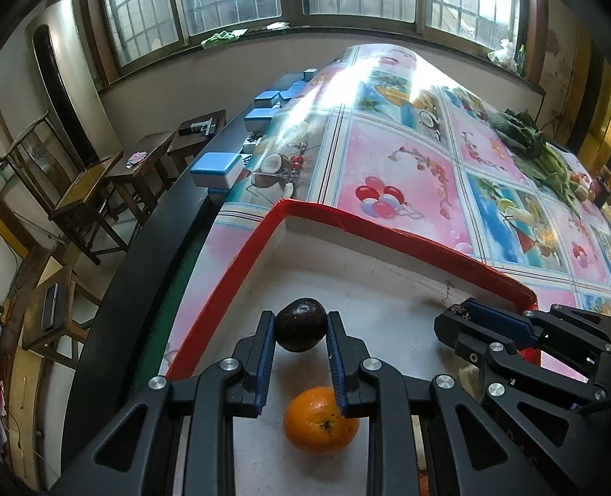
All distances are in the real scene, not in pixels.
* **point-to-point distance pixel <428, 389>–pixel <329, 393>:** 47 millimeters
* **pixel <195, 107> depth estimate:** 1127 millimeters
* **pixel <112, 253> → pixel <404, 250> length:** 1585 millimeters
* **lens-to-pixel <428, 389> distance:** 66 millimeters
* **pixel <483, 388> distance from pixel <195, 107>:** 1535 millimeters
